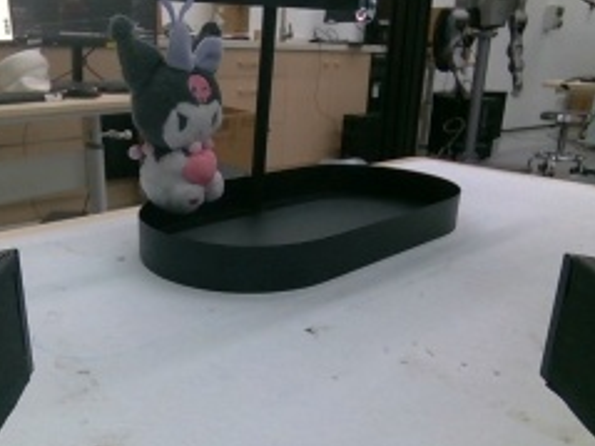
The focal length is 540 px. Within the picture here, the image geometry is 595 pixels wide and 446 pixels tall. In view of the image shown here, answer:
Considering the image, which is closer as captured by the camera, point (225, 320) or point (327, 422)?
point (327, 422)

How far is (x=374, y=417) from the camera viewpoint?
0.22 meters

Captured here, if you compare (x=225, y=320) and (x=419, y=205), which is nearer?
(x=225, y=320)

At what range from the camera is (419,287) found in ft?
1.15

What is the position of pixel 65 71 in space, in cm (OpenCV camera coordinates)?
(-87.3, -57.3, 196.3)

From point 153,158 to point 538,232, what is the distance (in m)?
0.32

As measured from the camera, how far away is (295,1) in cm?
43.4

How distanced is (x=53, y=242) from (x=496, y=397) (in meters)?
0.31

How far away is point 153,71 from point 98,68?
1897 millimetres

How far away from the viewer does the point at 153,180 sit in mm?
377

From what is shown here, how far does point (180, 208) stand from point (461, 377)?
0.23m

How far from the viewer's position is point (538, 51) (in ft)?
15.72

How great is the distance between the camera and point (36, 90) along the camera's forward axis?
1.61 meters

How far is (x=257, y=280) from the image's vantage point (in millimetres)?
322

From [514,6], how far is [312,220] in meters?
3.45

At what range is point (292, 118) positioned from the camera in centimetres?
335.3

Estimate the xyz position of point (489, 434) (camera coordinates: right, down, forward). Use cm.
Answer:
(7.3, 8.1, 21.4)

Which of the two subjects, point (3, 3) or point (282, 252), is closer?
point (282, 252)

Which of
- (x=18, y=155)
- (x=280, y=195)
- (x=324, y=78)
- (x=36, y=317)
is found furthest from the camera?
(x=324, y=78)

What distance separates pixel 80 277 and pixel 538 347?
26.5 cm

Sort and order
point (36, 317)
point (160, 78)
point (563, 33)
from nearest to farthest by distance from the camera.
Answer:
point (36, 317) < point (160, 78) < point (563, 33)

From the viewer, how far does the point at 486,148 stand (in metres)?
4.07

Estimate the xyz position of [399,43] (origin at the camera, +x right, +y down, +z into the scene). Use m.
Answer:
(0.282, -0.508, 1.599)
